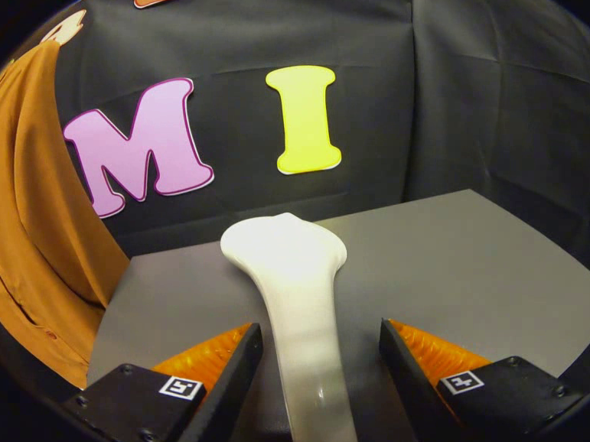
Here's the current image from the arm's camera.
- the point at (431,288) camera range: 0.183 m.
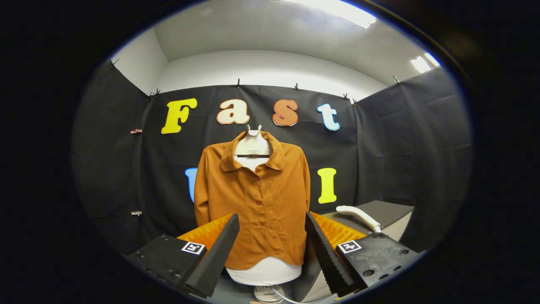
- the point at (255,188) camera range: 0.457 m.
